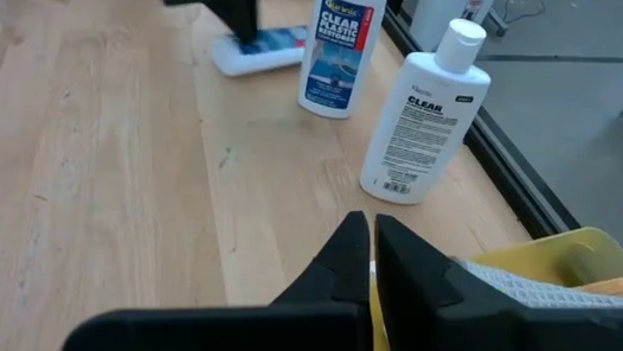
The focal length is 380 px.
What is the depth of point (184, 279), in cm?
29.0
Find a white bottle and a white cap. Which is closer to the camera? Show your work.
White bottle: pixel (437, 95), depth ≈ 28.9 cm
White cap: pixel (464, 37), depth ≈ 25.7 cm
Comparison: 25.7 < 28.9
Closer to the camera: white cap
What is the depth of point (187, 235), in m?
0.315
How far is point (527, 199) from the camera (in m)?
0.399
